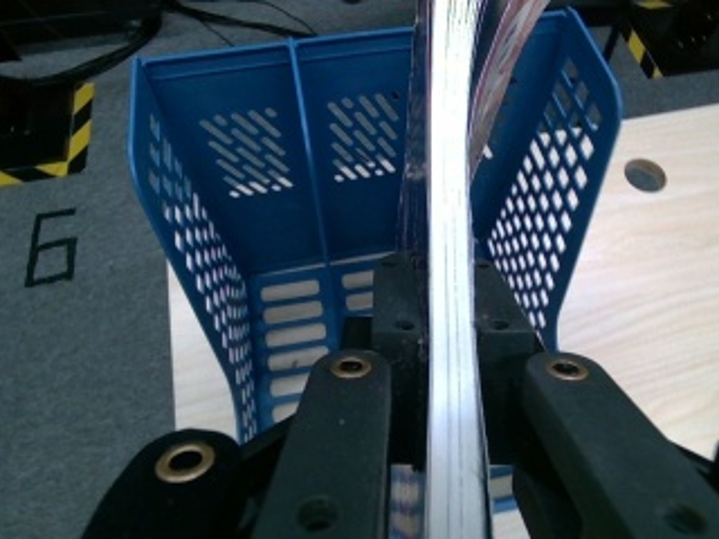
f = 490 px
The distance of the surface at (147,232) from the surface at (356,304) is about 94.8 centimeters.
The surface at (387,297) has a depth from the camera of 9.4 centimeters.
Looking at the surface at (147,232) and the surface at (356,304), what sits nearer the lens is the surface at (356,304).
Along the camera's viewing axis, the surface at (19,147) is 134.8 centimeters out.
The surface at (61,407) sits 107.9 centimeters from the camera.
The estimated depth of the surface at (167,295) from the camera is 119.1 centimeters.
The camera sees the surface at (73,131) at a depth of 140.7 centimeters.
